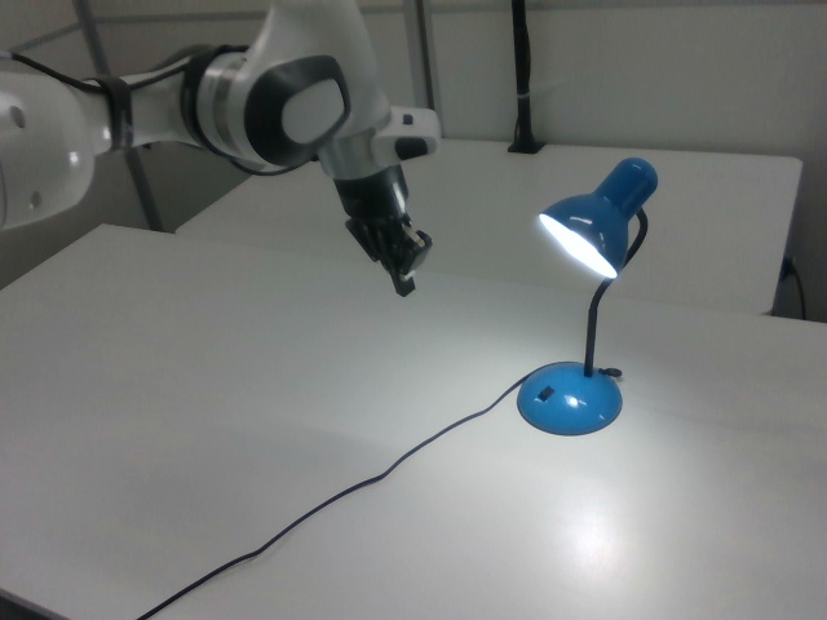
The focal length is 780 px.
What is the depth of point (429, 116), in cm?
80.4
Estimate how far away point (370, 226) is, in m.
0.88
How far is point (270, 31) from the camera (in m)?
0.70
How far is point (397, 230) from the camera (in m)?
0.85
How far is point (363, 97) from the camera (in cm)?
75.7
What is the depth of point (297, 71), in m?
0.69
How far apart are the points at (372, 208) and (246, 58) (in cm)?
20.3
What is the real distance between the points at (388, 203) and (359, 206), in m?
0.03
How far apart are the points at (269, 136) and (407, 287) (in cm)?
29.3
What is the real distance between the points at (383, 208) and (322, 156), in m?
0.08
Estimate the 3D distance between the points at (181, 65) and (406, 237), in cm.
28.3
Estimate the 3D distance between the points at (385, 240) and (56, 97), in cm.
39.1
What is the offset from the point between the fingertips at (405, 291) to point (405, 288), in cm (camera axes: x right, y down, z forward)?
0.0, -0.3, -1.8
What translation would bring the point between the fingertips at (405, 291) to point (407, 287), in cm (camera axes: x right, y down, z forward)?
0.3, -0.4, -1.9
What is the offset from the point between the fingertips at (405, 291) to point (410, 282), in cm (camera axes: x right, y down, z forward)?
0.6, -1.0, -1.9
